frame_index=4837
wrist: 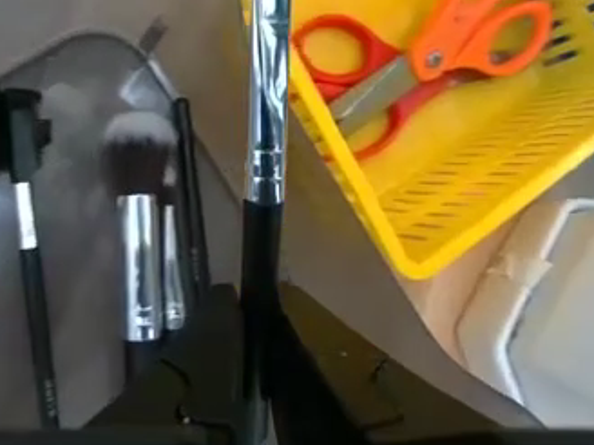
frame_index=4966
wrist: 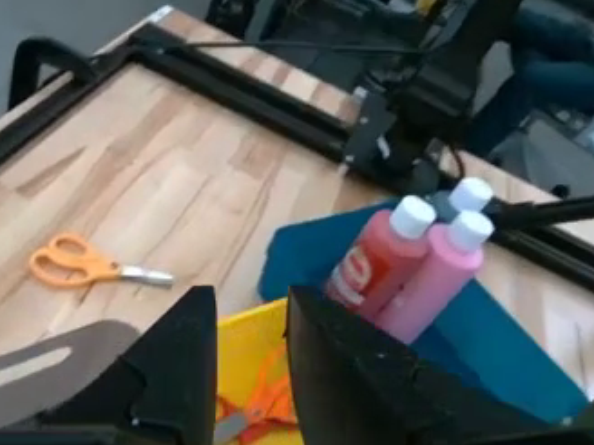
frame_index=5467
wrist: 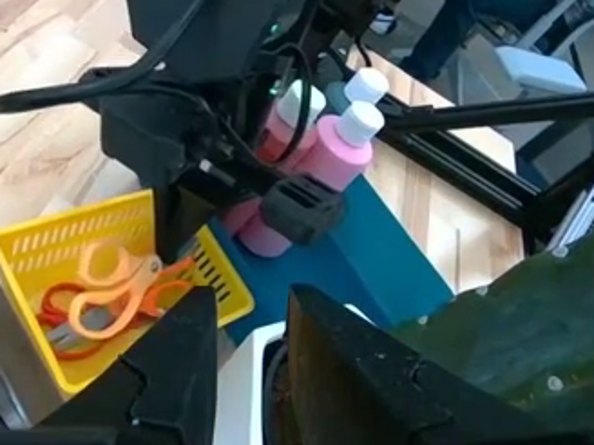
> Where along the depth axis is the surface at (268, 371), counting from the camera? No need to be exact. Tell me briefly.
Approximately 29 cm.
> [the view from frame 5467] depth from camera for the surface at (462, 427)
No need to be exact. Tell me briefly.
Depth: 6 cm.
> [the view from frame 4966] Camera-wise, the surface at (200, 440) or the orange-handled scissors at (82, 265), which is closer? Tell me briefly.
The surface at (200, 440).
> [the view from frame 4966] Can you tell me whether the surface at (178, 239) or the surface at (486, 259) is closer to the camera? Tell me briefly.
Should be the surface at (178, 239).
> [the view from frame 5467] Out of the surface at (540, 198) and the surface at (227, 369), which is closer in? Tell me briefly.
the surface at (227, 369)
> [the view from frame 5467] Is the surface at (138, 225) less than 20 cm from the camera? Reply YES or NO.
NO
